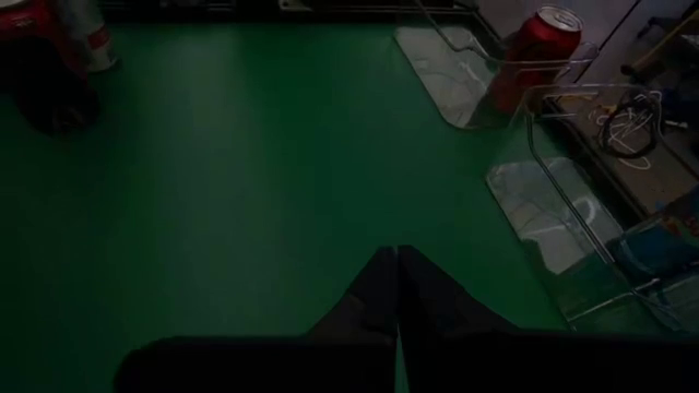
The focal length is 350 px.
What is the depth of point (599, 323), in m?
0.318
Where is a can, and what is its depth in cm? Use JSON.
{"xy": [549, 34], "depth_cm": 38.5}
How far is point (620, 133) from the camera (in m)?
1.856
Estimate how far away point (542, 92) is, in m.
0.441
